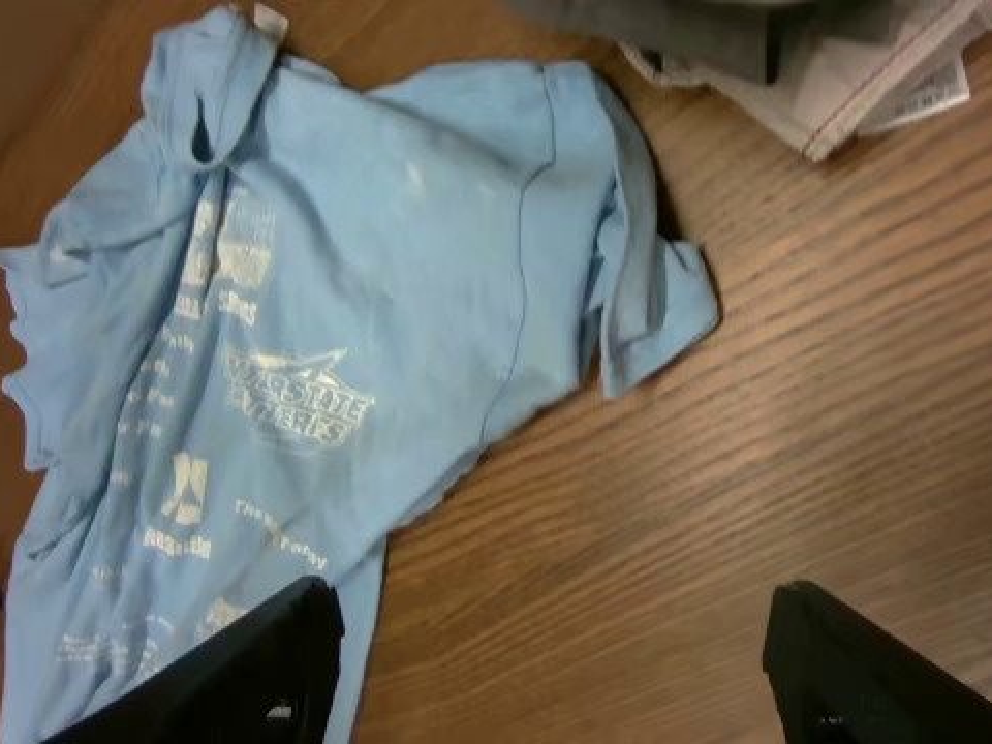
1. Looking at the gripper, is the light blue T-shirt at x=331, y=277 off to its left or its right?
left
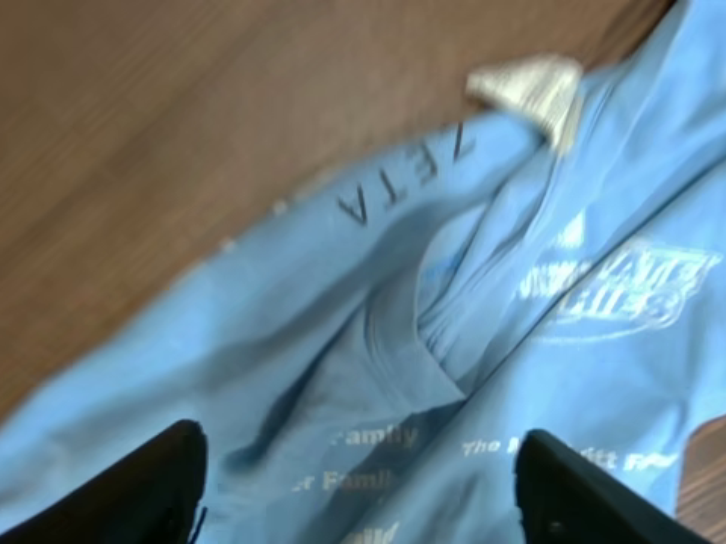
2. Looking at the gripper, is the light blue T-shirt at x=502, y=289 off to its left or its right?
right
